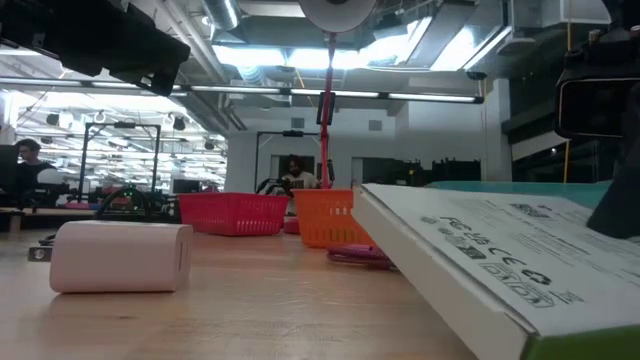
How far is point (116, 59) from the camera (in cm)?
23.2
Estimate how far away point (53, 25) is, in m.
0.23
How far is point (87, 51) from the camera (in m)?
0.23
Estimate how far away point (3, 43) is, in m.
0.33
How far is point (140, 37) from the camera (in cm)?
23.1
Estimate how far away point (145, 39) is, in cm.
23.2
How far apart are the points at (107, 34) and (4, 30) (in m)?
0.06
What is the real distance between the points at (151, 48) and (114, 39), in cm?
2.8
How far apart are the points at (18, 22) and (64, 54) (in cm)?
5.9
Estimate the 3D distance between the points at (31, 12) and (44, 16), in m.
0.007
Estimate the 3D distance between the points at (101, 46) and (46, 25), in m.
0.04
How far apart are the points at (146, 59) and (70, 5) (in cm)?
5.2
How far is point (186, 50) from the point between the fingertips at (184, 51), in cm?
0.2
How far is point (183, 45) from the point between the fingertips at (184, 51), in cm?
0.5
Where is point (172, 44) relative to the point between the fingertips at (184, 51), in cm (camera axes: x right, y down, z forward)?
-0.7, -0.3, -0.5
